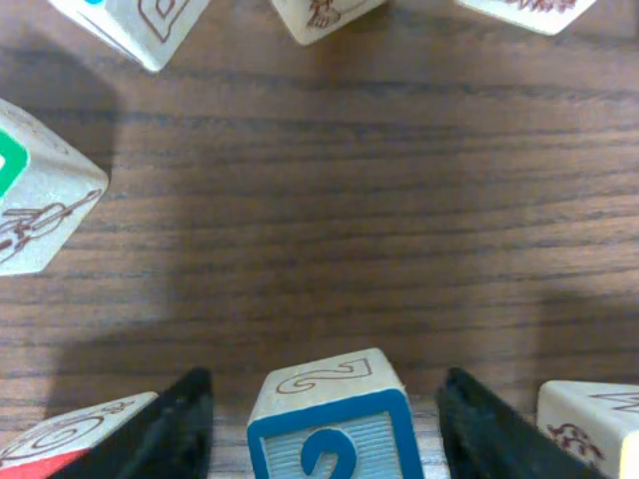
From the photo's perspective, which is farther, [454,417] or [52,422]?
[52,422]

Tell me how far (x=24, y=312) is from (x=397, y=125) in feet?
0.339

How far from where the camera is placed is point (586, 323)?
107mm

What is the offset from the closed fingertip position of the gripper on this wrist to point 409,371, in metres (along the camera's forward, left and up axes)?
(0.012, -0.022, 0.001)

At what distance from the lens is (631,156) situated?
0.354 feet

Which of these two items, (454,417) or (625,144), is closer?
(454,417)

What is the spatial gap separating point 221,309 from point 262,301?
0.034 ft

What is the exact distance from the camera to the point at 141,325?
0.349 feet

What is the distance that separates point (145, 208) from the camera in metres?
0.107

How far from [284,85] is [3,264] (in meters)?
0.074

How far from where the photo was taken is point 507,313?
0.107m

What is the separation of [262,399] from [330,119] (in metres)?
0.067

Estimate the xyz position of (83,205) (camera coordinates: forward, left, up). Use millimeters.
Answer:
(102, 56, 8)

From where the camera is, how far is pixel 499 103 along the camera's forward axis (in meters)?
0.108

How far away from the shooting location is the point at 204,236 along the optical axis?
107 millimetres

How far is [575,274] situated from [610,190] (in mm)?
23

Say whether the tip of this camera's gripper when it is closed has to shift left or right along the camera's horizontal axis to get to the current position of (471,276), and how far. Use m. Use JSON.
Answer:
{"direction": "right", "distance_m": 0.038}

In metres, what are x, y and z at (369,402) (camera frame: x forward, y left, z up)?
(0.076, -0.009, -0.029)

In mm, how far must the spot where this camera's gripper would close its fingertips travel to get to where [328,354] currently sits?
13

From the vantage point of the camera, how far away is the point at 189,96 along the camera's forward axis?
0.353ft

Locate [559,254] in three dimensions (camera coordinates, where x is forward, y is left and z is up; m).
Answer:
(0.108, -0.060, -0.004)

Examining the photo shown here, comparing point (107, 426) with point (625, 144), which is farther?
point (625, 144)

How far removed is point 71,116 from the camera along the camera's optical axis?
107 mm
